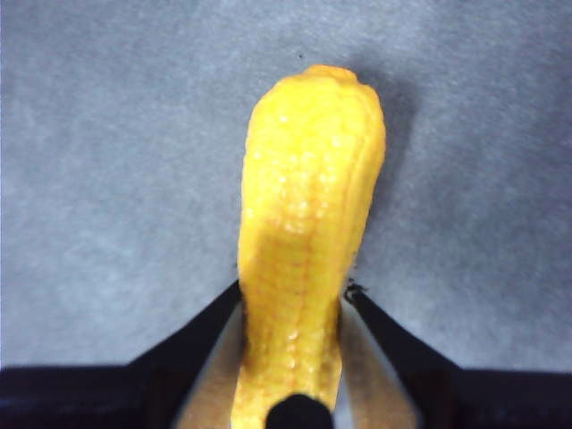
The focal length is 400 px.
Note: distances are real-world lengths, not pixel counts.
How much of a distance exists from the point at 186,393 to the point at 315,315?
0.044 meters

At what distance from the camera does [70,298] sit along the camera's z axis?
17.2 centimetres

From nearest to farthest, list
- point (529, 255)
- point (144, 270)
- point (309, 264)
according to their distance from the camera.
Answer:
point (309, 264) → point (529, 255) → point (144, 270)

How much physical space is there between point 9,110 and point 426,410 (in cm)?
19.3

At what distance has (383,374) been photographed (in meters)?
0.086

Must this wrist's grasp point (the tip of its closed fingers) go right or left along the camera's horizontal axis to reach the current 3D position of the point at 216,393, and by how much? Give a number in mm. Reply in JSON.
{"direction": "left", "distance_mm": 19}

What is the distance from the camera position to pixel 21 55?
0.169 meters

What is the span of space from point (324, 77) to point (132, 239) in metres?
0.105

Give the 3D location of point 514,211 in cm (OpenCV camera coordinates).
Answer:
(7.7, -0.1, 14.2)

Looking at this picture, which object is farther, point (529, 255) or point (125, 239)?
point (125, 239)

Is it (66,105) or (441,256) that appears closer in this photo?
(441,256)

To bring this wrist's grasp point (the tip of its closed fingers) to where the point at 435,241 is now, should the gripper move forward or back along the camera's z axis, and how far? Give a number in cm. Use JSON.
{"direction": "forward", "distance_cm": 2.3}

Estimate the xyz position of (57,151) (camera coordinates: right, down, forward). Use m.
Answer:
(-0.098, -0.026, 0.169)

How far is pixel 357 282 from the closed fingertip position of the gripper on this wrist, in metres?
0.038

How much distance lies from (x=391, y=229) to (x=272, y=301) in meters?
0.060

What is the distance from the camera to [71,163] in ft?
0.552

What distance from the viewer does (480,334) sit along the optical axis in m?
0.146

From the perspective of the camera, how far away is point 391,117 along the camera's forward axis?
0.481 feet

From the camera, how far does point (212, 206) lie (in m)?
0.160

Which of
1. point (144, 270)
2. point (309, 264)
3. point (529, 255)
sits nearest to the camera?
point (309, 264)

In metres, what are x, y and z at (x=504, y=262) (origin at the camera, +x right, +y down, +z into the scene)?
(0.075, 0.017, 0.143)

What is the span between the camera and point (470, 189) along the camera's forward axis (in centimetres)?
14.4

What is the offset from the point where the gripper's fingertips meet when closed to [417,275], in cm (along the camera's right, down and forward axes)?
(4.5, -0.7, 2.5)

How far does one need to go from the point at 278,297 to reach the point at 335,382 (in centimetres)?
3.5

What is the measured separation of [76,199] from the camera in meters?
0.169

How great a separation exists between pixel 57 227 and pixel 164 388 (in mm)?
134

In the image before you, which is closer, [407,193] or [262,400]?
[262,400]
